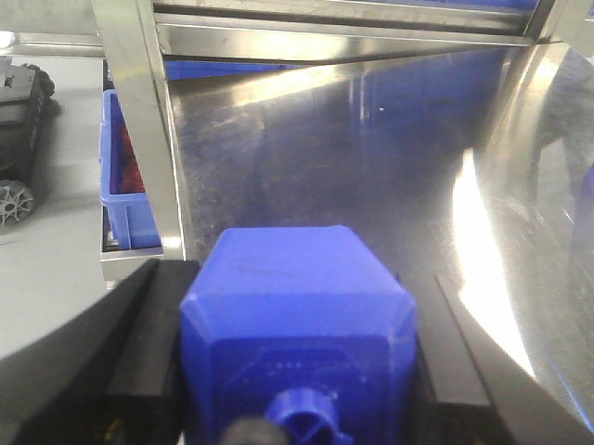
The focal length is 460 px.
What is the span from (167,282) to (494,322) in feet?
1.11

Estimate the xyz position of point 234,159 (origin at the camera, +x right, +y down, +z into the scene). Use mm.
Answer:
(-54, -44, 487)

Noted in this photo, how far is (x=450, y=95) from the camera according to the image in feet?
1.94

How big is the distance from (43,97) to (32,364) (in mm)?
1851

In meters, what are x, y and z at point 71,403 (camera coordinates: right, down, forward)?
(-0.029, 0.027, 0.063)

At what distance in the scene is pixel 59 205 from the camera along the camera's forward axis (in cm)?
142.4

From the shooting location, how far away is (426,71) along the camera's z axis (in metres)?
0.63

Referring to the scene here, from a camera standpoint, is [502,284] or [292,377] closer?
[292,377]

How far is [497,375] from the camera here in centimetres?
7.5

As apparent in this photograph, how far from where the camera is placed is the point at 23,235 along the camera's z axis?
1344 millimetres

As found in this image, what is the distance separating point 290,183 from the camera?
18.40 inches

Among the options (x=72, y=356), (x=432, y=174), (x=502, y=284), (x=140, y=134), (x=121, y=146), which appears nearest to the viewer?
(x=72, y=356)

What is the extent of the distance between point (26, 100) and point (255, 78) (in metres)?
1.25

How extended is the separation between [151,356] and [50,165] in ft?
5.38

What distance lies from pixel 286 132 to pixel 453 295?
436mm

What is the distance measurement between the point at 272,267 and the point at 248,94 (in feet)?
1.62

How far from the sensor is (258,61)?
1.968 feet

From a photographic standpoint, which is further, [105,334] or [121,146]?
[121,146]

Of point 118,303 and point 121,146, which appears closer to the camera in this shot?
point 118,303

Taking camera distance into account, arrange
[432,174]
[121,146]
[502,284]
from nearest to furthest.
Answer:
[502,284]
[432,174]
[121,146]

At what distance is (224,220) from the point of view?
42.9cm

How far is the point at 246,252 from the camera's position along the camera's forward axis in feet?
0.36

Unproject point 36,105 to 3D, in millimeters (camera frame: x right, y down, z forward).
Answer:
(-855, -332, 1593)
